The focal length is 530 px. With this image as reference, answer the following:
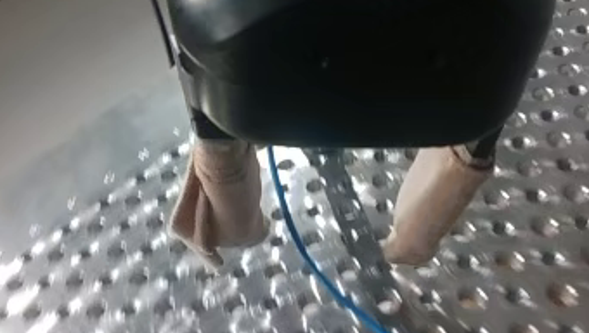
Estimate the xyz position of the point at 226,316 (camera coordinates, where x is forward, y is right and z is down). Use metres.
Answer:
(0.191, -0.025, 0.055)

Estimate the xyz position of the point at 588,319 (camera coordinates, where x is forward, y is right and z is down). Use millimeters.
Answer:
(163, 93, 48)

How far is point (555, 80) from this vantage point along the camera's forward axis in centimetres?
23.7

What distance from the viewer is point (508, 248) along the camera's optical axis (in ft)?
0.608

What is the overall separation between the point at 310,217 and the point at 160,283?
6.5 cm

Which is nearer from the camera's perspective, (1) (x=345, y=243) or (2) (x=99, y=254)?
(1) (x=345, y=243)

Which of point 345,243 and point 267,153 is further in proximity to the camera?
point 267,153

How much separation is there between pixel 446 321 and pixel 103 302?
0.130 m

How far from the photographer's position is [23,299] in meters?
0.214

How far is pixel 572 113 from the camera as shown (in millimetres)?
221

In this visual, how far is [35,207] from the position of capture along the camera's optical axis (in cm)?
24.9

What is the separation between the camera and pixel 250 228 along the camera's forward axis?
0.140 meters

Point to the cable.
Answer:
(345,297)

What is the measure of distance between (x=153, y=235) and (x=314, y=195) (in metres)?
0.071

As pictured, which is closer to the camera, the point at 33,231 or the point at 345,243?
the point at 345,243

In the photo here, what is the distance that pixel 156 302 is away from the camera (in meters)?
0.201

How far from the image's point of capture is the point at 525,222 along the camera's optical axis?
0.191 metres

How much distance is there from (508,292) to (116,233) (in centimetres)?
15.9
